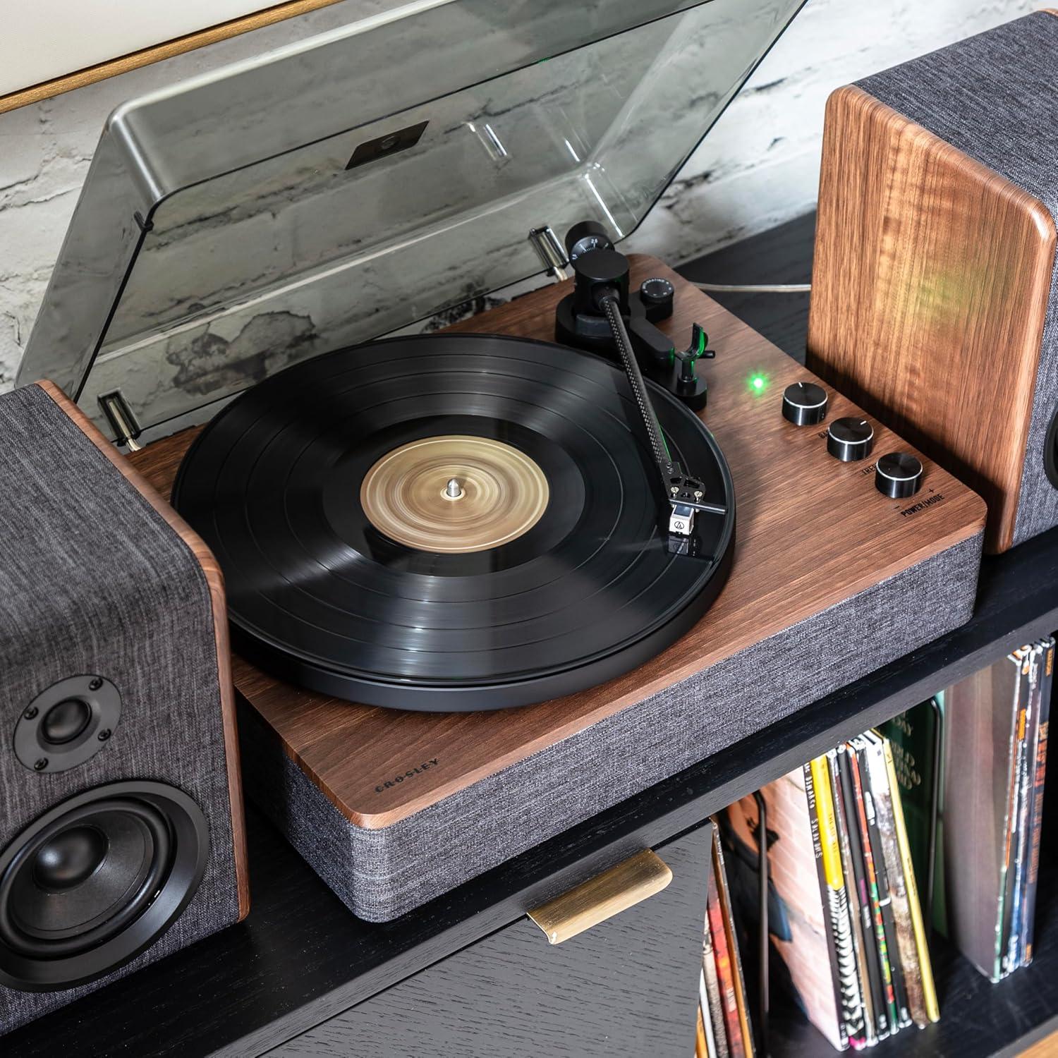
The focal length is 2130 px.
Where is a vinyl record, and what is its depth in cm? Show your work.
Pixel: (452, 520)
Opposite edges: (177, 508), (731, 533)
Apparent size = √((731 - 177)² + (533 - 508)²) = 555 px
True size ≈ 30.2 cm
Depth = focal length × true size / apparent size = 2130 × 30.2 / 555 = 115.9 cm
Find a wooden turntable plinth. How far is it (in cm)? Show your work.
Pixel: (657, 714)
Opposite edges: (295, 841), (937, 467)
Apparent size = √((937 - 295)² + (841 - 467)²) = 743 px
True size ≈ 39.3 cm
Depth = focal length × true size / apparent size = 2130 × 39.3 / 743 = 112.7 cm
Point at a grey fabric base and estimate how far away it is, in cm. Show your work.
Pixel: (605, 746)
Opposite edges: (309, 862), (975, 587)
Apparent size = √((975 - 309)² + (862 - 587)²) = 721 px
True size ≈ 37.8 cm
Depth = focal length × true size / apparent size = 2130 × 37.8 / 721 = 111.7 cm
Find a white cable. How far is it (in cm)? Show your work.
Pixel: (753, 288)
Opposite edges: (688, 281), (810, 289)
Apparent size = √((810 - 688)² + (289 - 281)²) = 122 px
True size ≈ 9.0 cm
Depth = focal length × true size / apparent size = 2130 × 9.0 / 122 = 157.1 cm
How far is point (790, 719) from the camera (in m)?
1.191
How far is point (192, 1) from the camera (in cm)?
130.8
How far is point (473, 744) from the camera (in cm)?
106.9
